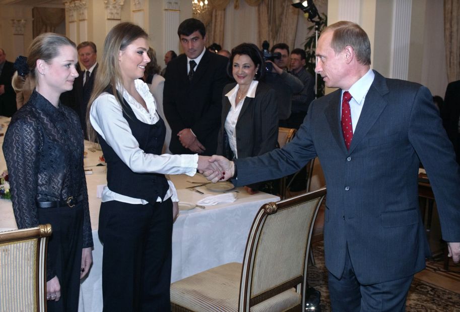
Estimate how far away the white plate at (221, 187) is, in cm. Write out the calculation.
Edges: (205, 187), (234, 186)
True span ~ 17.3 cm
Span in the image = sqrt((234 - 205)**2 + (187 - 186)**2) = 29 px
Focal length ~ 530 px
Depth = focal length * true span / span in the image = 530 * 17.3 / 29 = 316.2 cm
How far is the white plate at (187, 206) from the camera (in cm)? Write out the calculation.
Edges: (178, 206), (196, 206)
True span ~ 9.6 cm
Span in the image = 196 - 178 = 18 px
Depth = focal length * true span / span in the image = 530 * 9.6 / 18 = 282.7 cm
